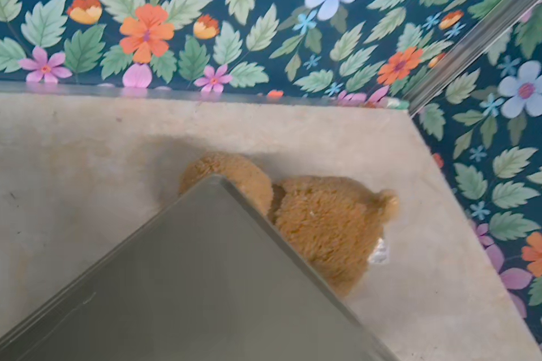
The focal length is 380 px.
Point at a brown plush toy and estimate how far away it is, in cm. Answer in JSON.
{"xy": [326, 212], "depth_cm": 40.0}
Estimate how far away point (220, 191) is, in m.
0.249
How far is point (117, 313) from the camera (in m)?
0.191
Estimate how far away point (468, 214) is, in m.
0.754
